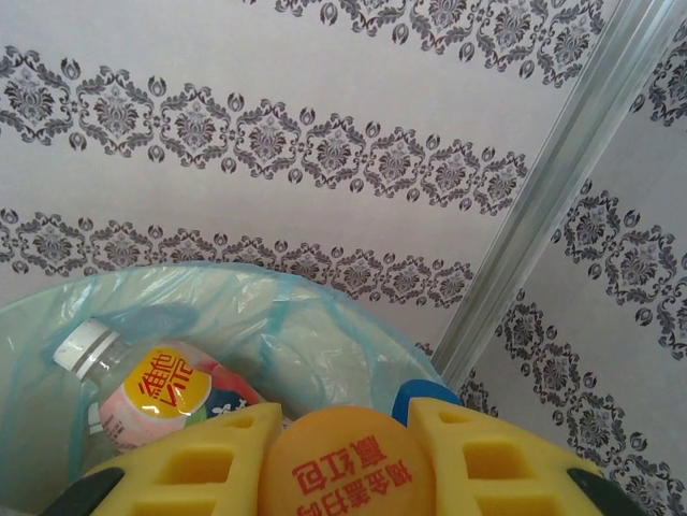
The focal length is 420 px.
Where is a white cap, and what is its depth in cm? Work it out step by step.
Position in the image: (77, 354)
Edges: (71, 333), (97, 357)
Span in the image = √((97 - 71)² + (357 - 333)²) = 35 px
Physical span ≈ 1.9 cm
Distance from the camera = focal length × physical span / span in the image = 420 × 1.9 / 35 = 22.8 cm
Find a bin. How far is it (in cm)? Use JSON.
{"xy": [308, 348], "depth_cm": 28.1}
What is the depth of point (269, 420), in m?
0.084
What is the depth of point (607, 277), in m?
0.370
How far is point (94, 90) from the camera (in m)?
0.320
